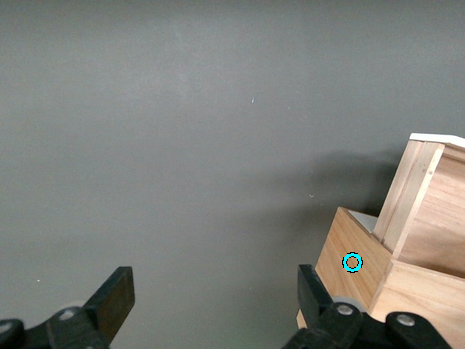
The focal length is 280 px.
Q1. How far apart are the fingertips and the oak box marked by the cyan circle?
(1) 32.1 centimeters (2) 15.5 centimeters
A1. (1) 32.1 centimeters

